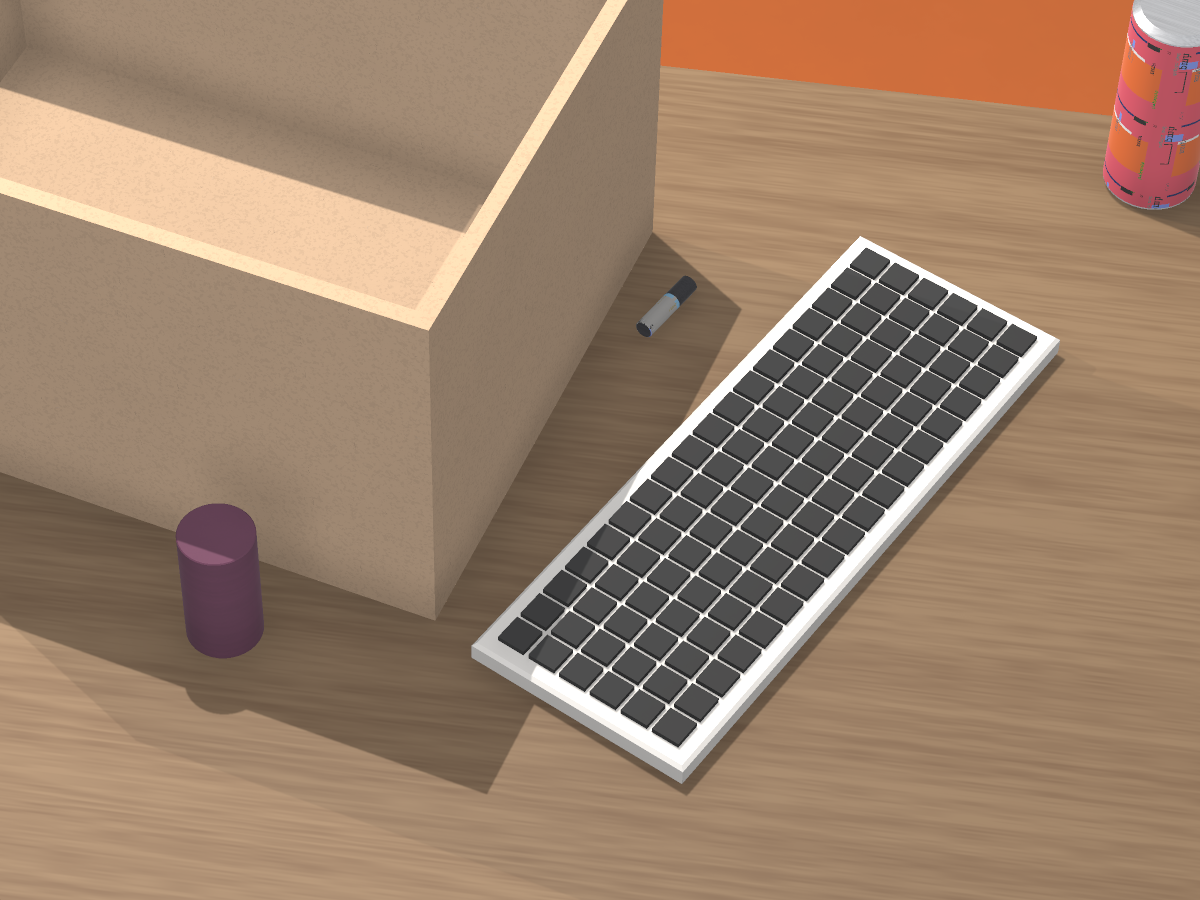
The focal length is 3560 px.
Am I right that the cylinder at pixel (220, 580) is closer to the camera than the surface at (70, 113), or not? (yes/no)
Yes.
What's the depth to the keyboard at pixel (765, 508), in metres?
1.85 m.
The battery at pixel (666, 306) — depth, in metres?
1.95 m.
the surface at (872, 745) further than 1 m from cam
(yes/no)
Yes.
